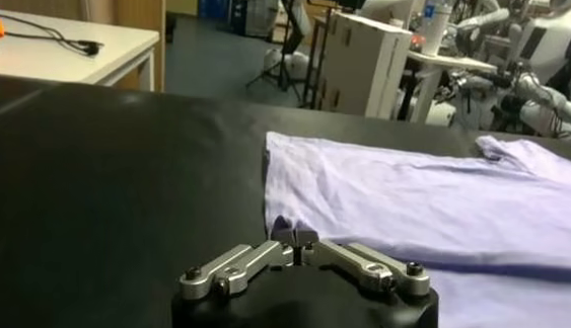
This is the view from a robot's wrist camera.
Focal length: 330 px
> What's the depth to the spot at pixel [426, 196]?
Around 0.371 m
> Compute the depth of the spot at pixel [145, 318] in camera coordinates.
Around 0.203 m
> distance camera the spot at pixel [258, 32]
Around 5.937 m
